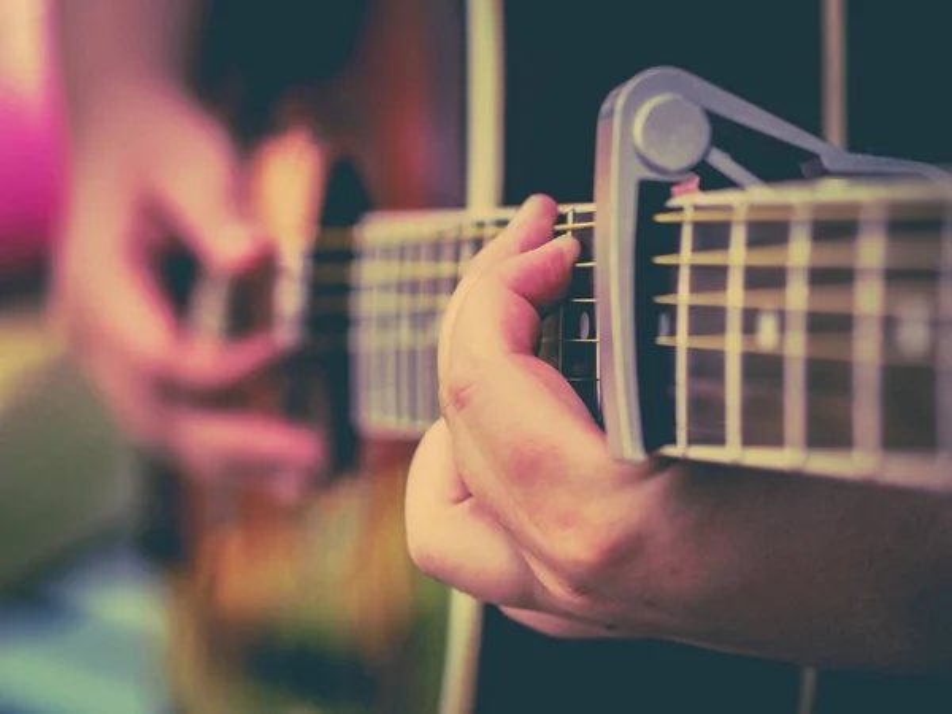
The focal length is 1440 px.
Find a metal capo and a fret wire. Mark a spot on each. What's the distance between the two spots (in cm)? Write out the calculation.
Metal capo: at (671, 153), depth ≈ 26.6 cm
Fret wire: at (797, 335), depth ≈ 25.6 cm
Difference in the image plane ≈ 4.0 cm
Depth difference = 26.6 − 25.6 = 1.0 cm
Total distance = √(difference in the image plane² + depth difference²) = √(4.0² + 1.0²) = 4.1 cm
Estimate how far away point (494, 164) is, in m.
0.372
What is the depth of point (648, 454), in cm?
27.2
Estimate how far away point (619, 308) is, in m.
0.269
